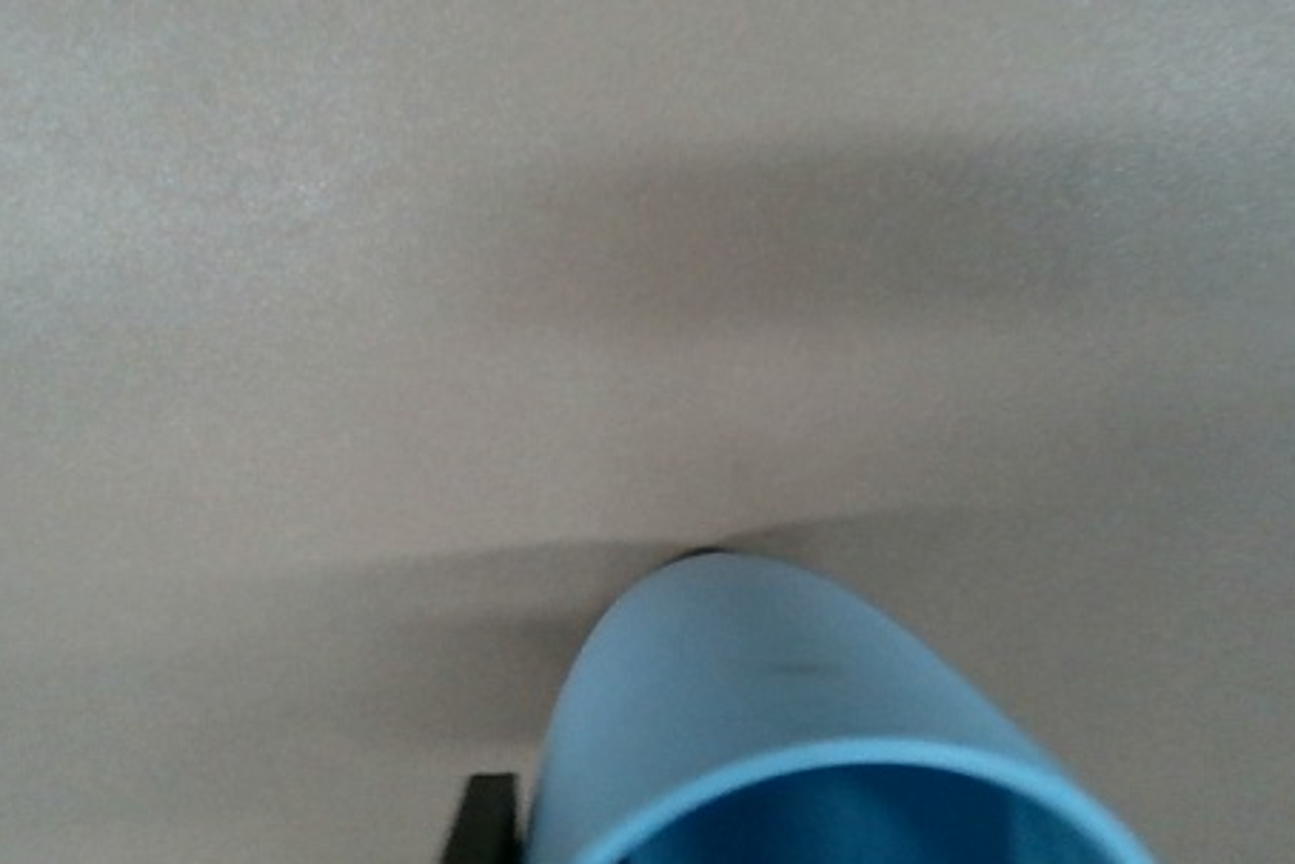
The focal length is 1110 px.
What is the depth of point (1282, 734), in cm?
22.1
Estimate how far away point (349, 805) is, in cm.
21.8
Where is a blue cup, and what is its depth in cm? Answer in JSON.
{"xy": [785, 768], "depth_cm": 11.9}
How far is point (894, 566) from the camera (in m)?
0.210
